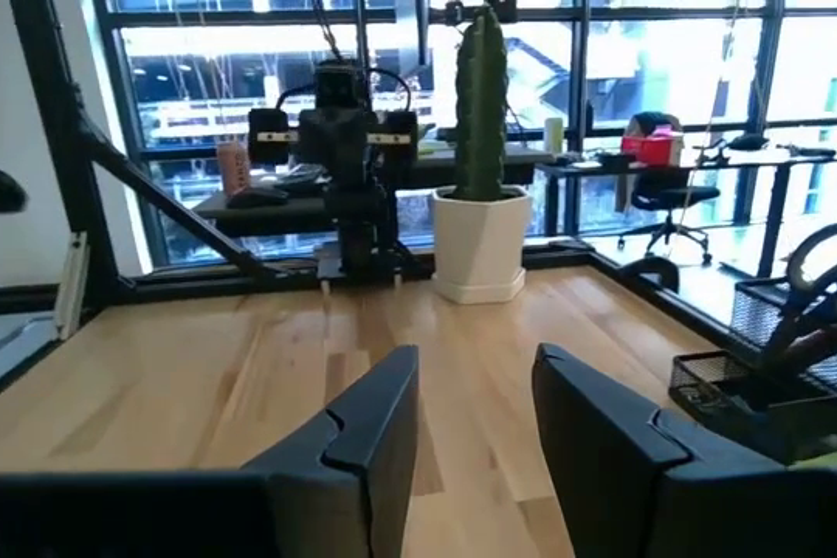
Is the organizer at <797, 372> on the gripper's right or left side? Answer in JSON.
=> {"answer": "right"}
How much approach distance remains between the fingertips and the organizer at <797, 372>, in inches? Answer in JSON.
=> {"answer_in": 9.6}
